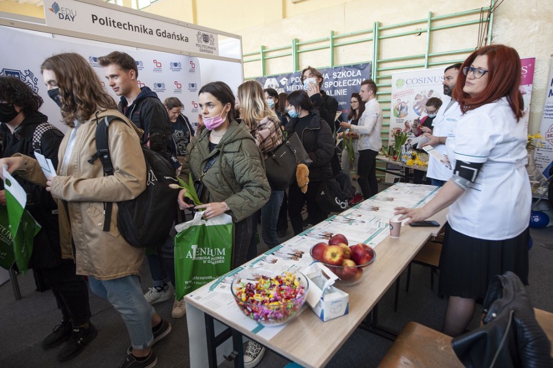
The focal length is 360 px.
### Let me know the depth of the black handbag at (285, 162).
87.8 in

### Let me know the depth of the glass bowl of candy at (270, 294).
43.4 in

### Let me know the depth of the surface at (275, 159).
86.4 in

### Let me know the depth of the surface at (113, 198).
56.7 in

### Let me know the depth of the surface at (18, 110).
66.2 in

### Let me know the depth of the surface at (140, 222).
59.0 in

